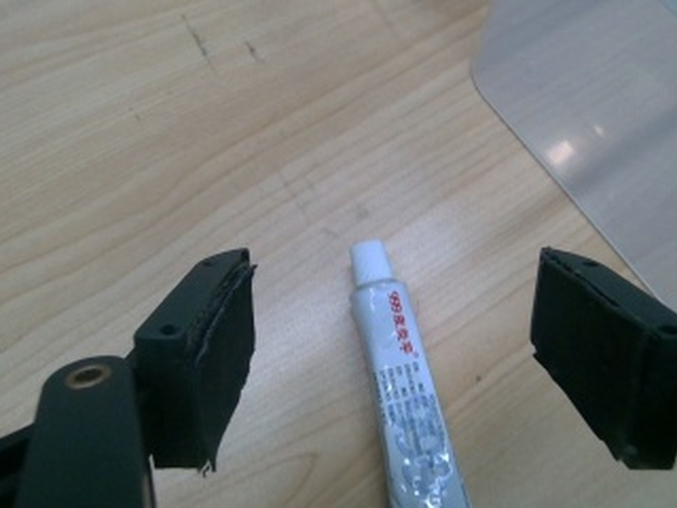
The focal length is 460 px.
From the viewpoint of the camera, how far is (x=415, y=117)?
21.1 cm

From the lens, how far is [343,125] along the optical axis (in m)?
0.210

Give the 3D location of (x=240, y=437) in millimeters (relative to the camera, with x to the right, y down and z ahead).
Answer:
(-36, 67, 169)

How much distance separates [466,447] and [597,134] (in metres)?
0.150

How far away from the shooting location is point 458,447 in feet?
0.545

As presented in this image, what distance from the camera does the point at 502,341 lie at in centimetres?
17.8

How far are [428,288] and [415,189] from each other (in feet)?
0.146

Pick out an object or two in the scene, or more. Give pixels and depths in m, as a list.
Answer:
- white tube [405,358]: 0.159 m

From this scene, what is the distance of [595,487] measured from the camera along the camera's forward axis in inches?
6.33

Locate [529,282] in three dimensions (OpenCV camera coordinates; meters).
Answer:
(0.078, 0.012, 0.185)

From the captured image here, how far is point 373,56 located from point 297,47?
3.8 centimetres

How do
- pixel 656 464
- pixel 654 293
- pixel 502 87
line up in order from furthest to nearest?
pixel 502 87, pixel 654 293, pixel 656 464

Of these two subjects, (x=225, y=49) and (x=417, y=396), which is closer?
(x=417, y=396)

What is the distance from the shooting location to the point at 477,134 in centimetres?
20.8

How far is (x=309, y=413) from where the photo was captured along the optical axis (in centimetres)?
17.1

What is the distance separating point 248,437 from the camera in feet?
0.554

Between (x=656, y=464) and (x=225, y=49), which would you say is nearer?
(x=656, y=464)

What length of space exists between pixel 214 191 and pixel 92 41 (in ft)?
0.350
